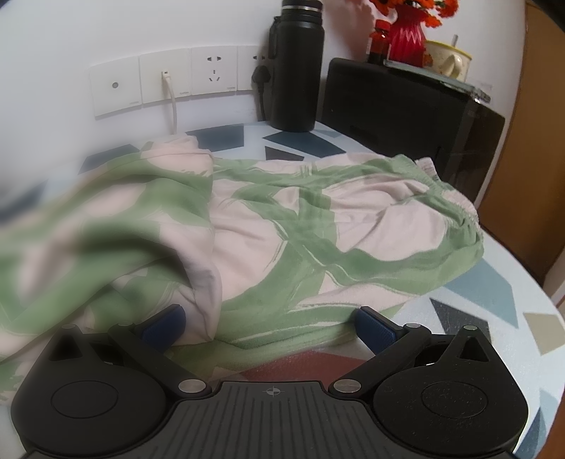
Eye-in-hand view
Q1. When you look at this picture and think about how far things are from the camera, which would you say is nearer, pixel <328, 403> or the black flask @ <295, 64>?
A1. pixel <328, 403>

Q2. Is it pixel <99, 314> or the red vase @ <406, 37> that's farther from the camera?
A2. red vase @ <406, 37>

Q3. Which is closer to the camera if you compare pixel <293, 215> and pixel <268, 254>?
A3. pixel <268, 254>

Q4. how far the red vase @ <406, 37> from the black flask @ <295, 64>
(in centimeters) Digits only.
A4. 24

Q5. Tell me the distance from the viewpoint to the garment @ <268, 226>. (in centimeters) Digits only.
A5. 22

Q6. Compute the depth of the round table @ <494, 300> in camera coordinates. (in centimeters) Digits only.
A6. 17

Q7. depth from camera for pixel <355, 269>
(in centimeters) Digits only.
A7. 18

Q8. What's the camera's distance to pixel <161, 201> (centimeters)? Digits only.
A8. 14

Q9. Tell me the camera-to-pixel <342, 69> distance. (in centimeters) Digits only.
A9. 40

